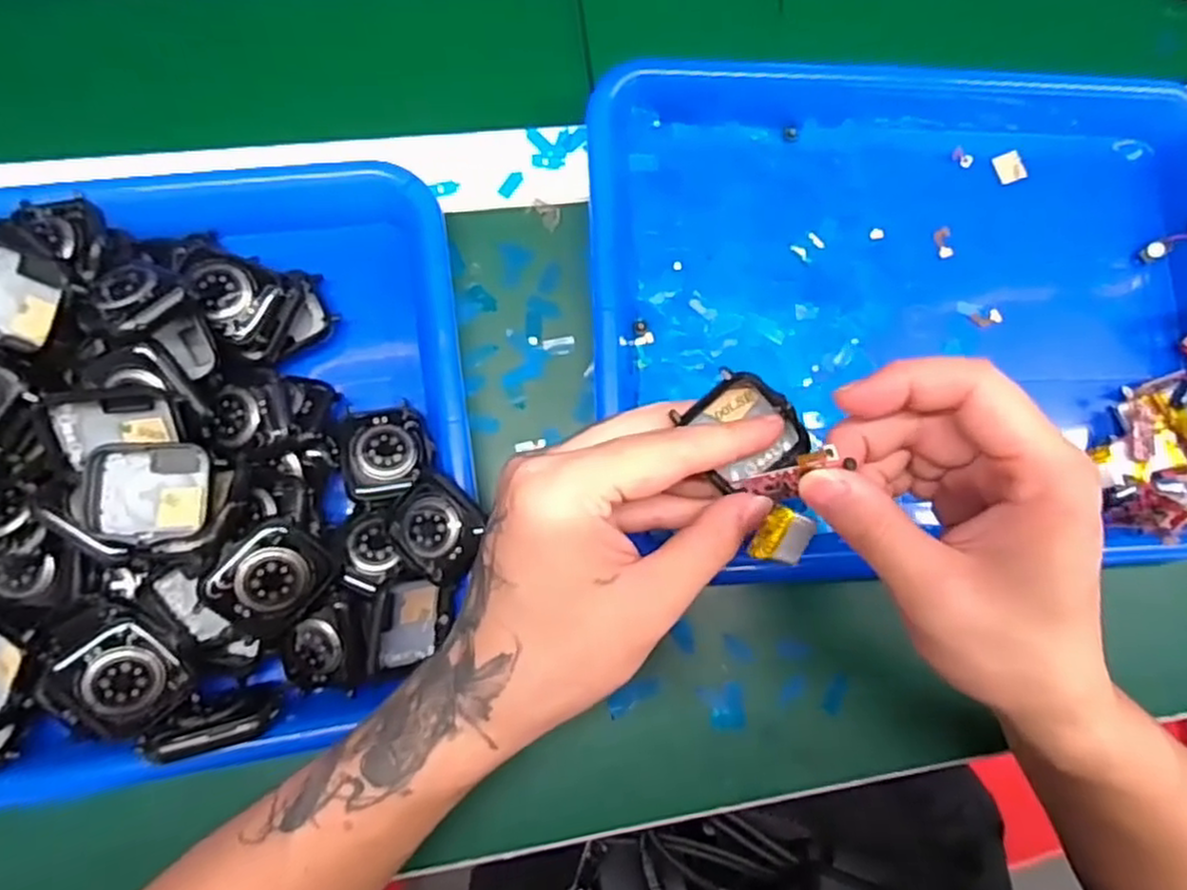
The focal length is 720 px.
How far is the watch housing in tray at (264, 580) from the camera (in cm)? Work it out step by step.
Opposite edges: (304, 531), (233, 624)
True size ≈ 4.6 cm
Size in pixels = √((304 − 233)² + (624 − 531)²) = 117 px
Depth = focal length × true size ÷ size in pixels = 720 × 4.6 ÷ 117 = 28.3 cm
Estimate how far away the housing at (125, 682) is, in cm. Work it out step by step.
Opposite edges: (60, 626), (157, 723)
True size ≈ 5.3 cm
Size in pixels = √((157 − 60)² + (723 − 626)²) = 137 px
Depth = focal length × true size ÷ size in pixels = 720 × 5.3 ÷ 137 = 27.9 cm
